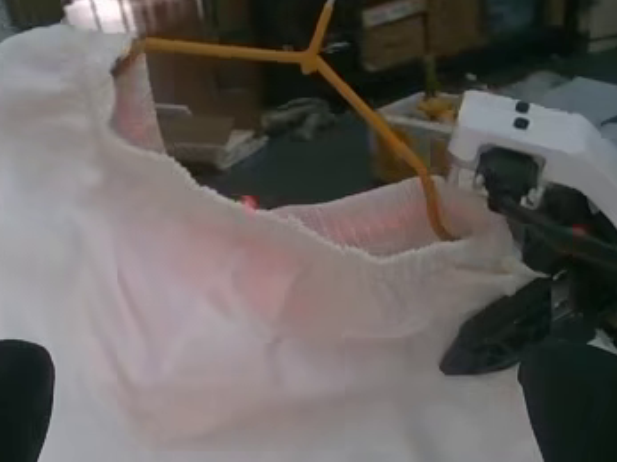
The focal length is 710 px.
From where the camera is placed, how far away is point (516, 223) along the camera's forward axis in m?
0.287

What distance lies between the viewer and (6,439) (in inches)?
3.04

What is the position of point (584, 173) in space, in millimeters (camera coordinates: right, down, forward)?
(101, -21, 277)

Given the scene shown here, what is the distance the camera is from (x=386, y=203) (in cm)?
35.8

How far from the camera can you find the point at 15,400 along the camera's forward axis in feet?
0.267

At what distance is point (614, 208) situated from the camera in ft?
0.920

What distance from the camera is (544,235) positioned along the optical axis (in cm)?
27.9

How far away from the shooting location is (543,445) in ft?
0.326

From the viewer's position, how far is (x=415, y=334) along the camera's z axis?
1.055 ft

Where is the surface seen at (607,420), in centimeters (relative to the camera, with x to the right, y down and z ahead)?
(3.5, 2.2, 8.4)

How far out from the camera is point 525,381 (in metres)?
0.106
